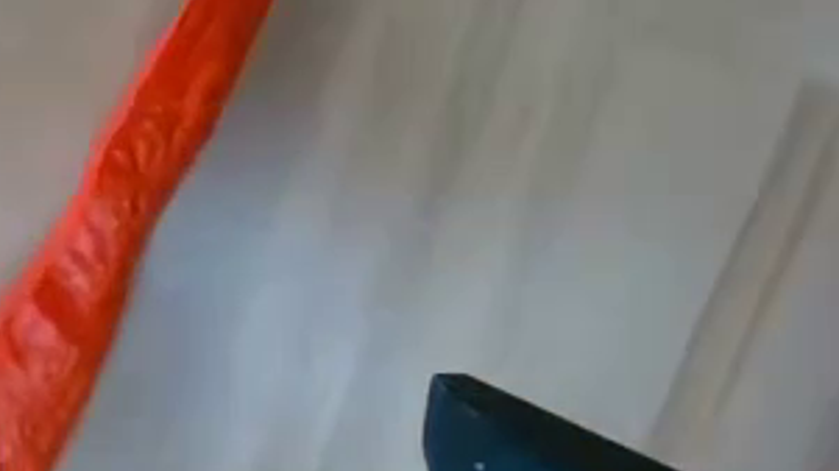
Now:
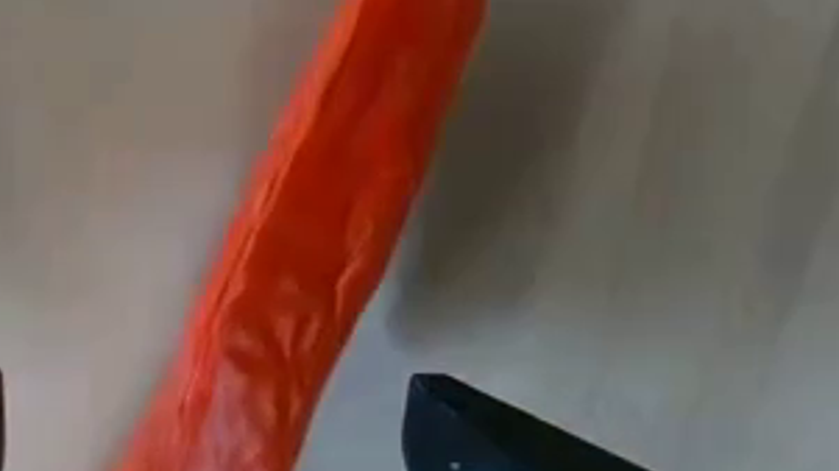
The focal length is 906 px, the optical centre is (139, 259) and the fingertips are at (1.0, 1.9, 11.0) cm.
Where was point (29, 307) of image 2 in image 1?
out of view
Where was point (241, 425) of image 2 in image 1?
[107, 211]
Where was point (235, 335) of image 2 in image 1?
[111, 154]
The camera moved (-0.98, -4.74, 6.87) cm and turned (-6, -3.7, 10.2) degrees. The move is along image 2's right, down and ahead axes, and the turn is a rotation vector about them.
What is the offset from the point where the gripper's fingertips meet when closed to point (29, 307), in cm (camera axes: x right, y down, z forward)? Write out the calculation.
Same point in image 1: out of view, so can't triangulate
Depth by eye ≈ 12.8 cm
Right of the camera = (x − centre x) × depth / focal length = (29 − 139) × 12.8 / 906 = -1.6 cm
Down from the camera = (y − centre y) × depth / focal length = (307 − 259) × 12.8 / 906 = 0.7 cm
From the fingertips = (right, down, depth) − fingertips = (-1.6, 0.7, 12.8) − (1.0, 1.9, 11.0) = (-2.6, -1.2, 1.8) cm
If I closed now, would that point be between the fingertips? no
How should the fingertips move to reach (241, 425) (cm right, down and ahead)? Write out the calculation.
Same point in image 1: (107, 211)
Lens distortion: small
Corrected for the turn = (107, 211) rotated by (6, 3.7, -10.2) degrees = (149, 117)
Parallax in y = 117 − 425 = -308 px
Pixels from centre = 117 − 259 = -142 px
Depth = (focal length × move down − pixels from centre × move ahead) / parallax = (906 × (-4.74) − (-142) × 6.87) / (-308) = (-4294.44 − (-975.54)) / (-308) = -3318.9 / (-308) = 10.8 cm
Right of the camera = (x − centre x) × depth / focal length = (241 − 139) × 10.8 / 906 = 1.2 cm
Down from the camera = (y − centre y) × depth / focal length = (425 − 259) × 10.8 / 906 = 2.0 cm
From the fingertips = (right, down, depth) − fingertips = (1.2, 2.0, 10.8) − (1.0, 1.9, 11.0) = (0.2, 0.1, -0.2) cm
If I closed now, would that point be between the fingertips? yes
